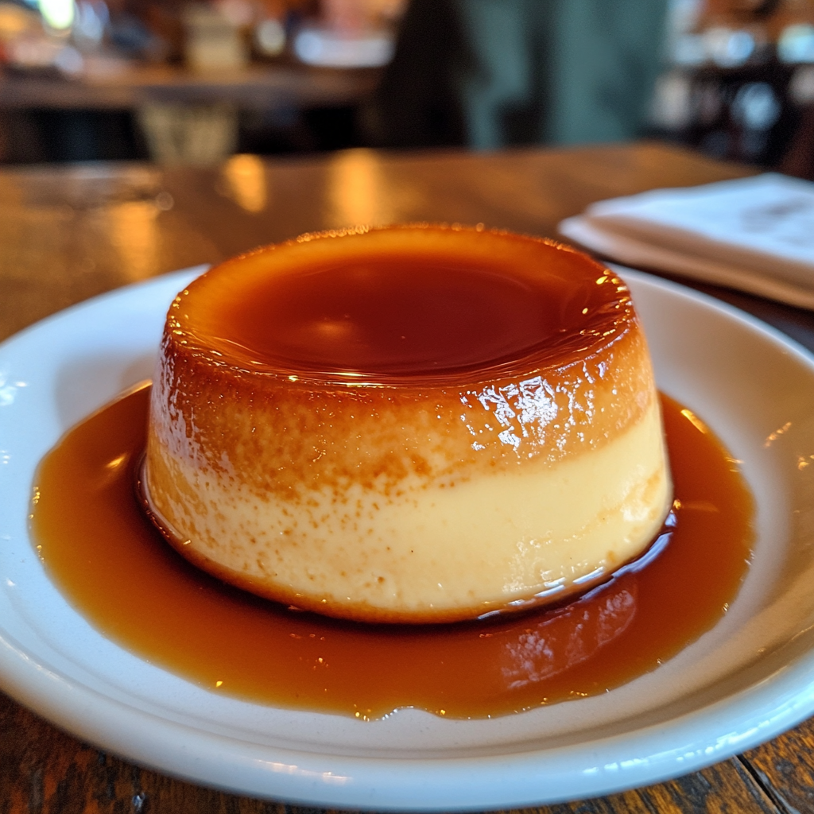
**Question:** Does a 60 mm opening suffice to grasp the dessert across its width? Return a boolean.
**Answer:** False

**Question:** Estimate the camera's range to the dessert. (Unit: millimeters)
**Answer:** 168

